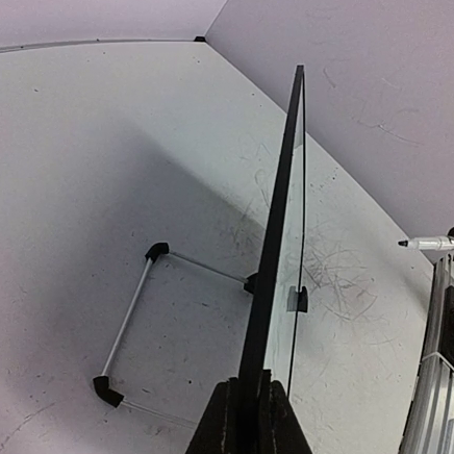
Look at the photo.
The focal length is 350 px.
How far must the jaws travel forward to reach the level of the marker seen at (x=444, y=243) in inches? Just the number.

5.1

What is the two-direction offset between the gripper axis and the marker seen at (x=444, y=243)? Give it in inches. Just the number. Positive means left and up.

-5.2, -1.0

